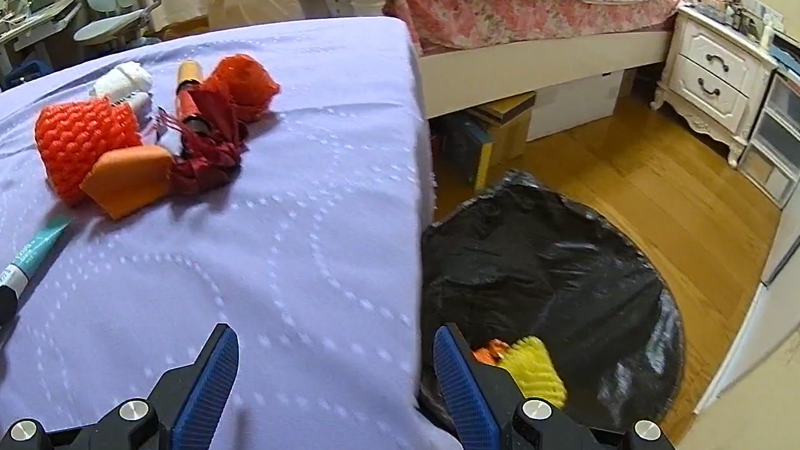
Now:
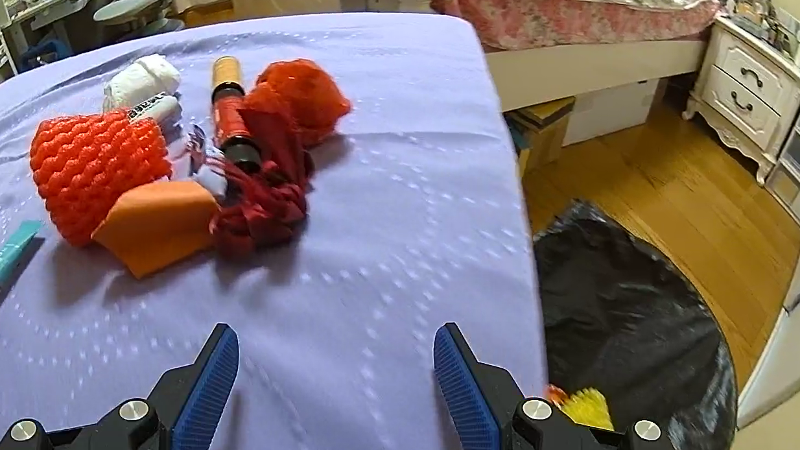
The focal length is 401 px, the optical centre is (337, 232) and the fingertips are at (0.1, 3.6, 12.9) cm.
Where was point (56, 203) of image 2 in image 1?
[53, 165]
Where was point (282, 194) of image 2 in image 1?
[221, 149]
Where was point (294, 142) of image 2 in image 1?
[230, 113]
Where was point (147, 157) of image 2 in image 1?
[123, 131]
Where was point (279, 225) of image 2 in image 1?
[217, 170]
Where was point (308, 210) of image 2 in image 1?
[241, 162]
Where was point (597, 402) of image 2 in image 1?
[536, 348]
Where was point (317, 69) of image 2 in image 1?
[251, 60]
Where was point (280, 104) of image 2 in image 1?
[221, 87]
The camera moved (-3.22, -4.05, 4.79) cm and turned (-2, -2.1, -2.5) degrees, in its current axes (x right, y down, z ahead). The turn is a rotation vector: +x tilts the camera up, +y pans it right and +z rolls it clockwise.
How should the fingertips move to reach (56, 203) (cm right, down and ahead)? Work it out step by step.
Same point in image 1: (53, 165)
Lens distortion: too large to triangulate
Depth by eye ≈ 14.4 cm
Right of the camera ≈ -12.4 cm
Down from the camera ≈ -1.3 cm
From the fingertips = (right, down, depth) - fingertips = (-12.4, -1.3, 14.4) - (0.1, 3.6, 12.9) = (-12.5, -4.9, 1.5) cm
Would closing now pinch that exact spot? no
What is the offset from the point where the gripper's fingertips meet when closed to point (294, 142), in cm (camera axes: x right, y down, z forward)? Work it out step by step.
Same point in image 1: (230, 113)
Lens distortion: too large to triangulate
Depth by eye ≈ 17.4 cm
Right of the camera = (x - centre x) * depth / focal length = (294 - 337) * 17.4 / 401 = -1.9 cm
Down from the camera = (y - centre y) * depth / focal length = (142 - 232) * 17.4 / 401 = -3.9 cm
From the fingertips = (right, down, depth) - fingertips = (-1.9, -3.9, 17.4) - (0.1, 3.6, 12.9) = (-2.0, -7.5, 4.5) cm
Would closing now pinch that exact spot? no
